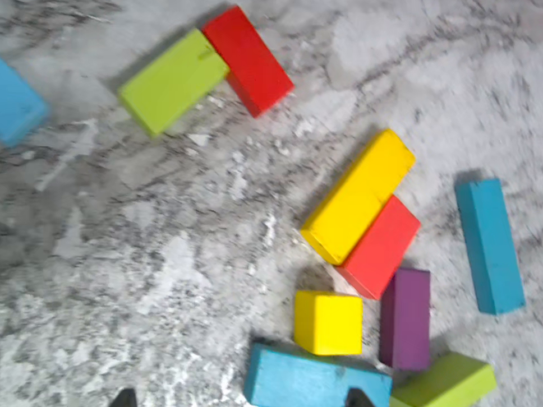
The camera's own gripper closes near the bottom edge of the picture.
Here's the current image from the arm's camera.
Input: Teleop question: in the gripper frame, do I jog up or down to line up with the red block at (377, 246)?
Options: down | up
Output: down
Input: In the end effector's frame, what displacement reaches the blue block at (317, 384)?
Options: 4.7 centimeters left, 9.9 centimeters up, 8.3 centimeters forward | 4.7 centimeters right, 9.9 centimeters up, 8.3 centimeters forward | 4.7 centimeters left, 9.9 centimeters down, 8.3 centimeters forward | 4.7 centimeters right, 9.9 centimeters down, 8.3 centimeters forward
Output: 4.7 centimeters right, 9.9 centimeters down, 8.3 centimeters forward
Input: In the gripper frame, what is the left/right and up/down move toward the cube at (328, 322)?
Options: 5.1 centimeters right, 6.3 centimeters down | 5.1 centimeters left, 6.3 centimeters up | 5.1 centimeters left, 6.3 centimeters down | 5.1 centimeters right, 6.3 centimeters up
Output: 5.1 centimeters right, 6.3 centimeters down
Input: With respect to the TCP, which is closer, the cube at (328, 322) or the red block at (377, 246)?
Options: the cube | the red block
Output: the cube
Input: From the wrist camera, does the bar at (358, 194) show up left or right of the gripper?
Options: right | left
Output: right
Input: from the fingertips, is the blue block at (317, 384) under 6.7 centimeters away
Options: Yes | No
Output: No
